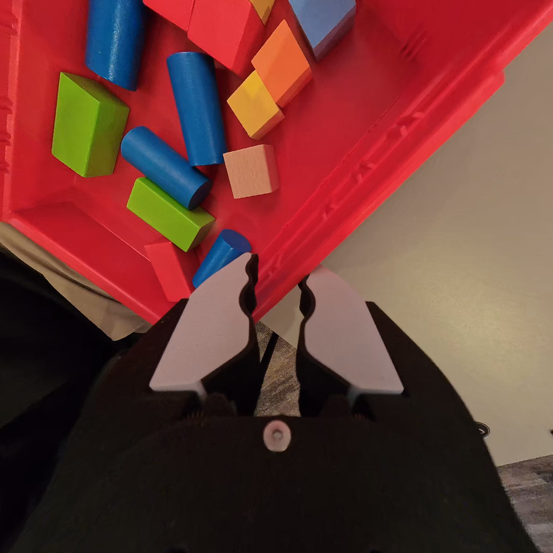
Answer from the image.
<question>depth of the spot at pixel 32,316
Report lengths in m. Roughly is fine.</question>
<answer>0.28 meters.</answer>
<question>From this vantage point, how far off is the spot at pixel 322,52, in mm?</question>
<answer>136 millimeters.</answer>
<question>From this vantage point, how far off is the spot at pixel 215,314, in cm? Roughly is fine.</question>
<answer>9 centimeters.</answer>
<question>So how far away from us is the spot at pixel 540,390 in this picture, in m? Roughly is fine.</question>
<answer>0.23 meters.</answer>
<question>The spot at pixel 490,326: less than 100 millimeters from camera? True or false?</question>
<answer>False.</answer>
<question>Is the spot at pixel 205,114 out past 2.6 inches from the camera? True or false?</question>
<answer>True.</answer>
